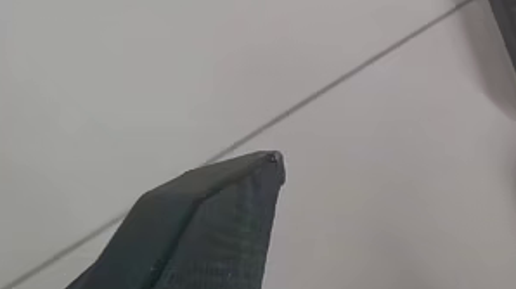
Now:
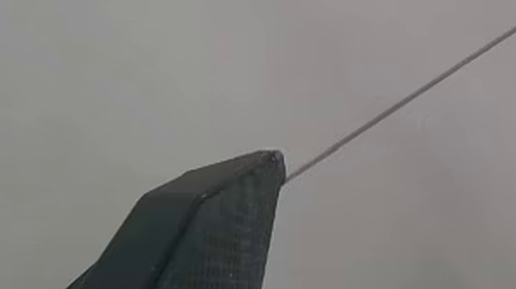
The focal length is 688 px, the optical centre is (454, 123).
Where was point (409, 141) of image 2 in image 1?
[312, 139]
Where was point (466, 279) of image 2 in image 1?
[363, 274]
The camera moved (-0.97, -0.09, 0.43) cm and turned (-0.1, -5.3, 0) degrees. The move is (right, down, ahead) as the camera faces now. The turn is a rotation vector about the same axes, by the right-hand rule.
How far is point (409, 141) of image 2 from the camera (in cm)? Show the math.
Same point in image 1: (312, 139)
Lens distortion: small
Without the rotation = (312, 139) rotated by (0.1, 5.3, 0) degrees = (377, 138)
Disparity in x = 377 - 409 = -32 px
Pixels from centre = 377 - 454 = -77 px
Depth = (focal length * move right - pixels from centre * move ahead) / disparity = (688 * (-0.97) - (-77) * 0.43) / (-32) = (-667.36 - (-33.11)) / (-32) = -634.25 / (-32) = 19.8 cm
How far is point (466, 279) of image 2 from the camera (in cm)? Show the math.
Same point in image 1: (363, 274)
Lens distortion: small
Without the rotation = (363, 274) rotated by (0.1, 5.3, 0) degrees = (427, 272)
Disparity in x = 427 - 466 = -39 px
Pixels from centre = 427 - 454 = -27 px
Depth = (focal length * move right - pixels from centre * move ahead) / disparity = (688 * (-0.97) - (-27) * 0.43) / (-39) = (-667.36 - (-11.61)) / (-39) = -655.75 / (-39) = 16.8 cm
